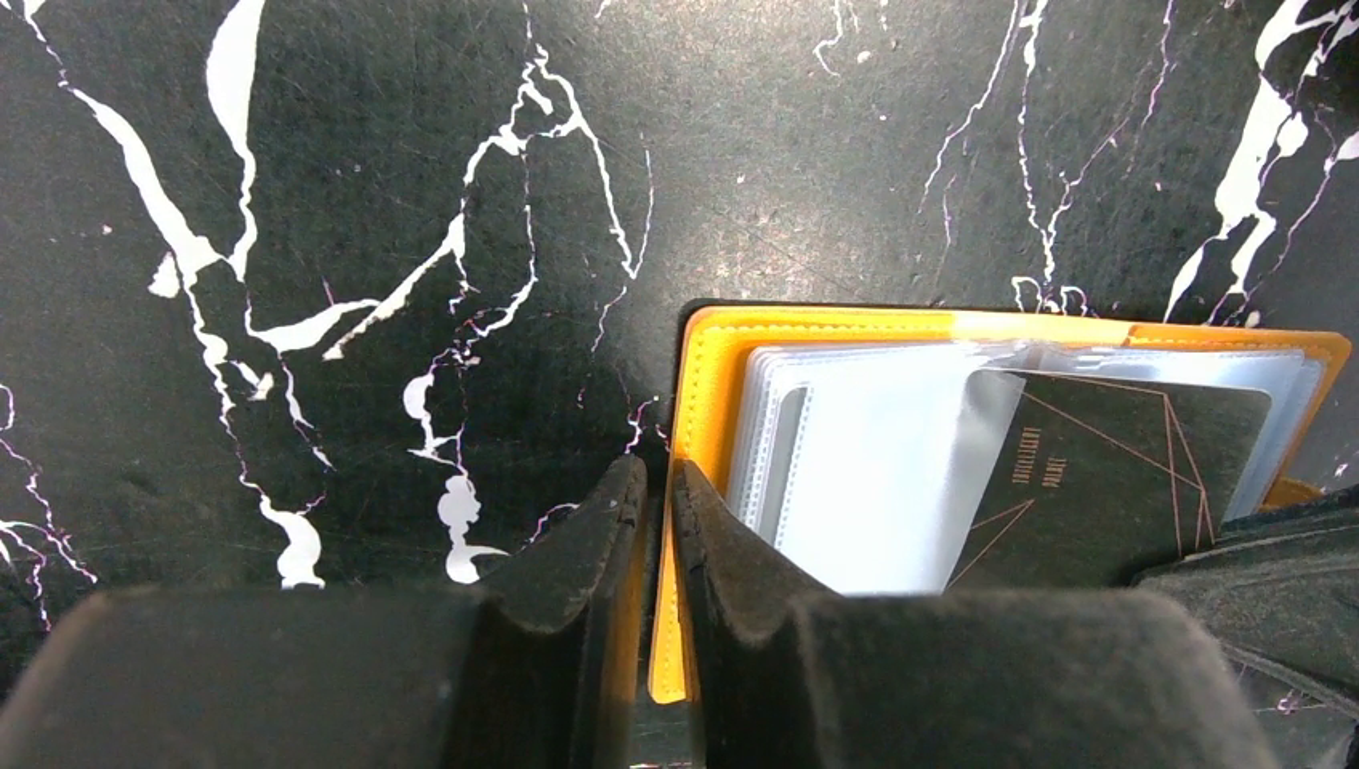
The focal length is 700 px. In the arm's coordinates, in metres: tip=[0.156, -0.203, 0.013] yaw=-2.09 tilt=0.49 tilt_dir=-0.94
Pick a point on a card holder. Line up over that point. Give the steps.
Card holder: at (705, 369)
Going straight down, the gripper lands at: (654, 469)
Offset right in the picture ≈ 0.009 m
Offset up in the picture ≈ 0.024 m
Picture right, in the arm's axes = (cos(yaw), sin(yaw)) = (cos(-2.09), sin(-2.09)) = (-0.496, -0.868)
Picture up, in the arm's axes = (-sin(yaw), cos(yaw)) = (0.868, -0.496)
Move = offset right × picture right + offset up × picture up = 0.009 × (-0.496, -0.868) + 0.024 × (0.868, -0.496) = (0.016, -0.020) m
Target = tip + move = (0.156, -0.203) + (0.016, -0.020) = (0.172, -0.223) m
Distance to move = √(0.016² + (-0.020)²) = 0.026 m
Lined up to begin with (within 0.02 m)? 0.026 ≥ 0.02, so no
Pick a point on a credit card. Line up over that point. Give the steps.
Credit card: at (1106, 481)
Going straight down, the gripper lands at: (654, 469)
Offset right in the picture ≈ 0.093 m
Offset up in the picture ≈ 0.000 m
Picture right, in the arm's axes = (cos(yaw), sin(yaw)) = (cos(-2.09), sin(-2.09)) = (-0.496, -0.868)
Picture up, in the arm's axes = (-sin(yaw), cos(yaw)) = (0.868, -0.496)
Move = offset right × picture right + offset up × picture up = 0.093 × (-0.496, -0.868) + 0.000 × (0.868, -0.496) = (-0.046, -0.081) m
Target = tip + move = (0.156, -0.203) + (-0.046, -0.081) = (0.110, -0.284) m
Distance to move = √((-0.046)² + (-0.081)²) = 0.093 m
Lined up to begin with (within 0.02 m)? 0.093 ≥ 0.02, so no
